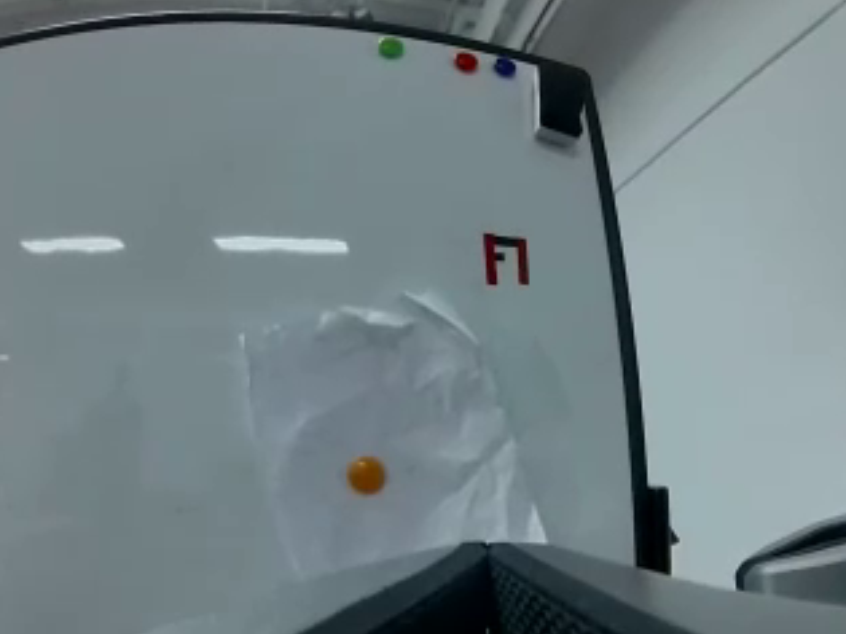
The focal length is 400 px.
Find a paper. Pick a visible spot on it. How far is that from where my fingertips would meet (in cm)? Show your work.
Where the fingertips would meet: at (513, 535), depth ~ 11.0 cm
Paper: at (393, 393), depth ~ 34.9 cm
Forward = object depth - fingertip depth = 34.9 - 11.0 = 23.9 cm
Right of the fingertips ~ -8.8 cm
Down from the fingertips ~ -1.4 cm
Distance = sqrt(forward**2 + right**2 + down**2) = sqrt(23.9**2 + (-8.8)**2 + (-1.4)**2) = 25.5 cm
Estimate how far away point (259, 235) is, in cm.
34.7
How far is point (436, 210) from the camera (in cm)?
40.7
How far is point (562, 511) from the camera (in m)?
0.380
